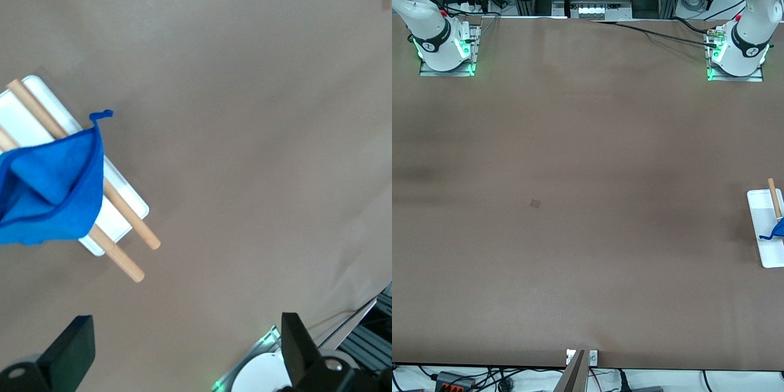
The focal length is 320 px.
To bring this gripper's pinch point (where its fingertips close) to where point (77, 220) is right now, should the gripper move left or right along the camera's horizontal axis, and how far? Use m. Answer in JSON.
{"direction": "left", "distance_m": 0.113}

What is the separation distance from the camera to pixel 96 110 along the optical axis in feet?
1.421

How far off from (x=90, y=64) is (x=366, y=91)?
1.889 ft

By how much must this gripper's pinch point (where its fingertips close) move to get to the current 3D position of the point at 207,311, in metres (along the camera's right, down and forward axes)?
(0.026, 0.157, 0.437)

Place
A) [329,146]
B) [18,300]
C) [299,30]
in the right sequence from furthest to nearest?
1. [329,146]
2. [299,30]
3. [18,300]

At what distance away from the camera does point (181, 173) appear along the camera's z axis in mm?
512

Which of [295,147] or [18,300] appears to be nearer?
[18,300]

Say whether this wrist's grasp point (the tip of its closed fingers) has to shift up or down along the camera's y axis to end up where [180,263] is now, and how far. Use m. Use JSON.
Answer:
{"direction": "down", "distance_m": 0.053}

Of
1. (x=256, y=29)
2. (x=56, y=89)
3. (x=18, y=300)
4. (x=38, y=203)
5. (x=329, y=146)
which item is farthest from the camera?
(x=329, y=146)

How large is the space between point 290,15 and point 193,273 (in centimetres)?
48.4

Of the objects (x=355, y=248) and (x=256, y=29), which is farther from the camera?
(x=355, y=248)

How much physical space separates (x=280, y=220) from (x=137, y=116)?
1.153ft

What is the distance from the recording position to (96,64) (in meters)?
0.420

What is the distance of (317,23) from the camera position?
1.883 feet

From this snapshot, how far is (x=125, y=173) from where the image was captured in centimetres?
47.0

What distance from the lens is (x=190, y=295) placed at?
57.4 centimetres

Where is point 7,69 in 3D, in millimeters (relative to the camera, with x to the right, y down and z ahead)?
(-220, -148, 379)

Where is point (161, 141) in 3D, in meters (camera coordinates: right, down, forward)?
(-0.052, -0.082, 0.485)

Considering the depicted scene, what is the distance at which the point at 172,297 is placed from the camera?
1.826 feet

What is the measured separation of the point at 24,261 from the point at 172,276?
0.228m

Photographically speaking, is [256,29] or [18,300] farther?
[256,29]

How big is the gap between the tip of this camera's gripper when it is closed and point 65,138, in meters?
0.229

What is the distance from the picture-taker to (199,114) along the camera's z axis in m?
0.504

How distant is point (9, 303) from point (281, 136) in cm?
51.2

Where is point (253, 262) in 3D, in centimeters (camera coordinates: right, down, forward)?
(11.6, 13.3, 62.8)

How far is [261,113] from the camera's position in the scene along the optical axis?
1.830 ft

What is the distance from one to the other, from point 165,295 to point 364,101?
585 millimetres
